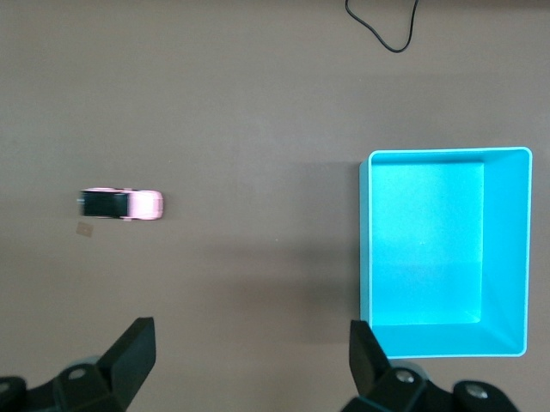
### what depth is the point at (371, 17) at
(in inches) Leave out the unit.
22.5

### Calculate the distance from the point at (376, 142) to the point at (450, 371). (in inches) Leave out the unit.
17.6

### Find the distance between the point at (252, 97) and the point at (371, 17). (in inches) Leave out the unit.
9.8

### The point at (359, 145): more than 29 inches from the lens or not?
No.

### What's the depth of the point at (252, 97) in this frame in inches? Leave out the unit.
23.1

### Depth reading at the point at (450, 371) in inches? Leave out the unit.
24.1

